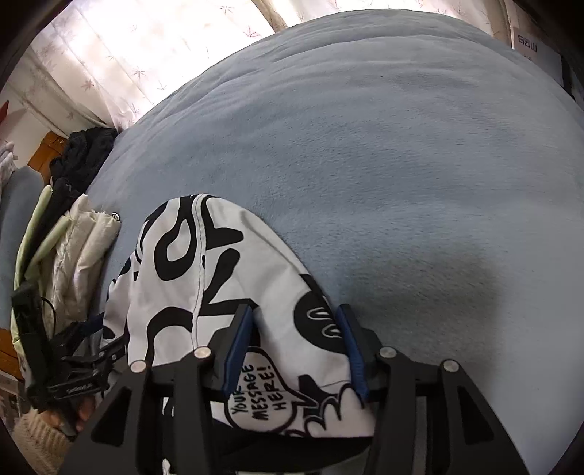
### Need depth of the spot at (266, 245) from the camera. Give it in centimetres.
12.8 centimetres

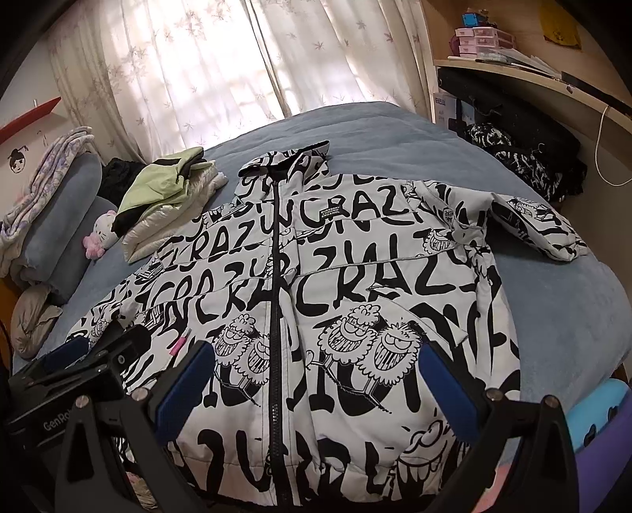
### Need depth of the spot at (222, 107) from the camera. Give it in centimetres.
108.5 centimetres

